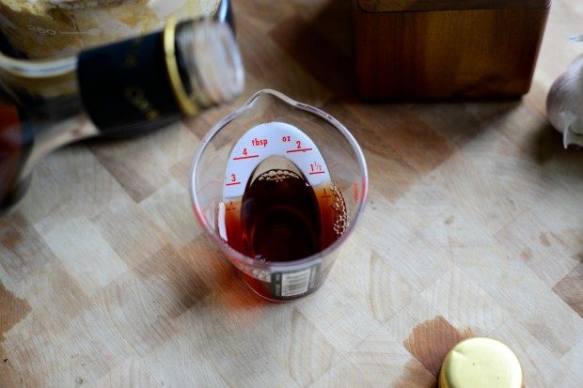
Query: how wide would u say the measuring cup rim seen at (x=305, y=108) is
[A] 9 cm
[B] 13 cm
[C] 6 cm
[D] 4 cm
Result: [C]
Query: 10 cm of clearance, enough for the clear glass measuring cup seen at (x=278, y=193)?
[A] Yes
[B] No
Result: [A]
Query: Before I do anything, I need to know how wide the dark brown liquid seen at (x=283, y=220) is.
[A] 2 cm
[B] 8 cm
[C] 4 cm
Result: [C]
